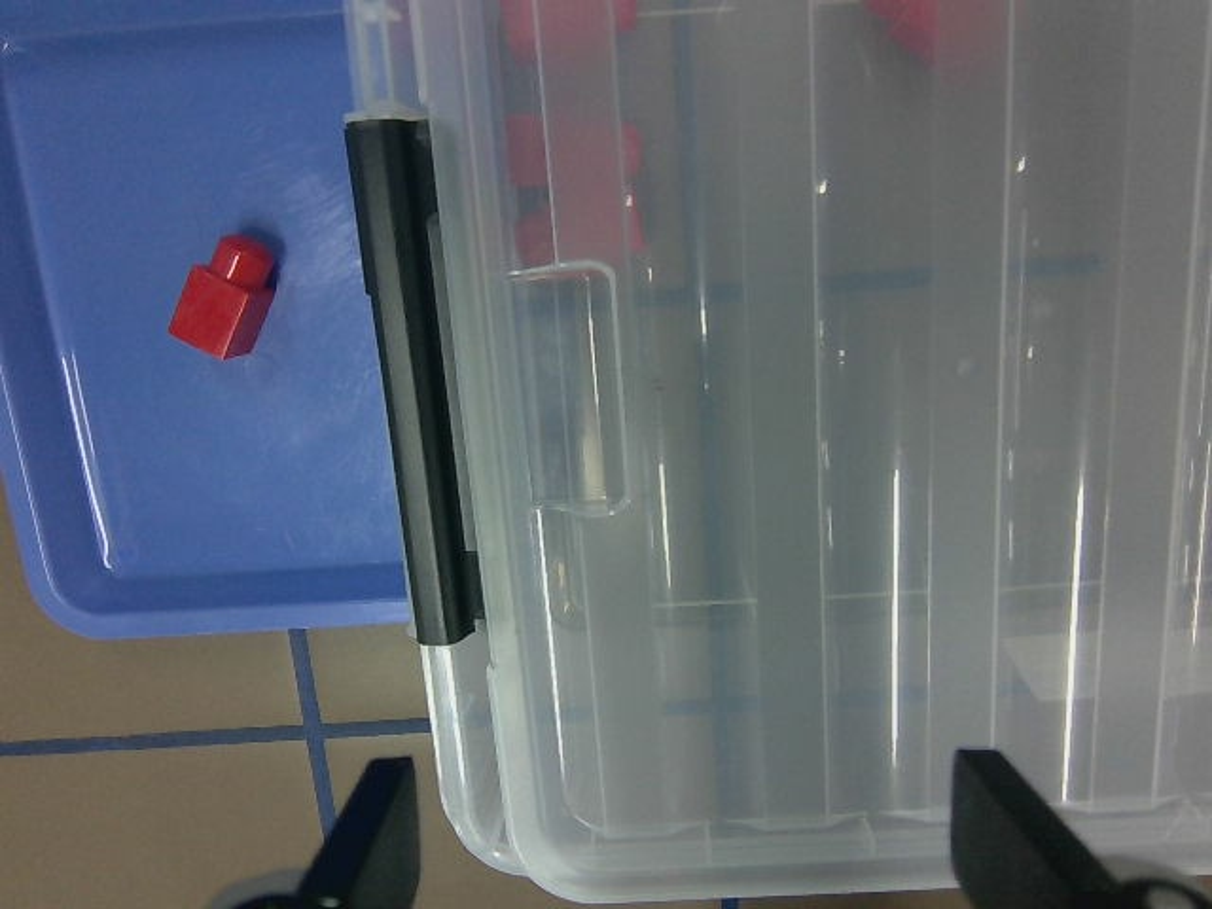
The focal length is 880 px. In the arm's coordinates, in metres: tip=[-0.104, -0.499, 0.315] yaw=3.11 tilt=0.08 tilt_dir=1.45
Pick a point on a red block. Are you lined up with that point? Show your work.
Red block: pixel (222, 303)
Going straight down, the gripper lands at: (642, 450)
Gap right in the image ≈ -0.203 m
Gap up in the image ≈ 0.082 m
Image right, in the arm's axes = (cos(yaw), sin(yaw)) = (cos(3.11), sin(3.11)) = (-1.000, 0.032)
Image up, in the arm's axes = (-sin(yaw), cos(yaw)) = (-0.032, -1.000)
Move = gap right × image right + gap up × image up = -0.203 × (-1.000, 0.032) + 0.082 × (-0.032, -1.000) = (0.200, -0.088) m
Target = tip + move = (-0.104, -0.499) + (0.200, -0.088) = (0.096, -0.587) m
Length of the move = √(0.200² + (-0.088)²) = 0.219 m
Lined up (within 0.02 m)? 0.219 ≥ 0.02, so no
